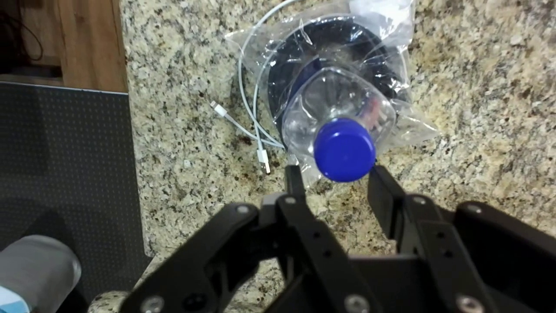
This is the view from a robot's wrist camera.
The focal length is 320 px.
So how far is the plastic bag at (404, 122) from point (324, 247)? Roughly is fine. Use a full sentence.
distance from the plastic bag at (404, 122) to point (324, 247) is roughly 0.26 m

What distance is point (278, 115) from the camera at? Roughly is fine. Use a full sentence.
Point (278, 115) lies at roughly 0.30 m from the camera.

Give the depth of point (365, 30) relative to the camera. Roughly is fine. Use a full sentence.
Seen from the camera, point (365, 30) lies at a depth of 0.28 m.

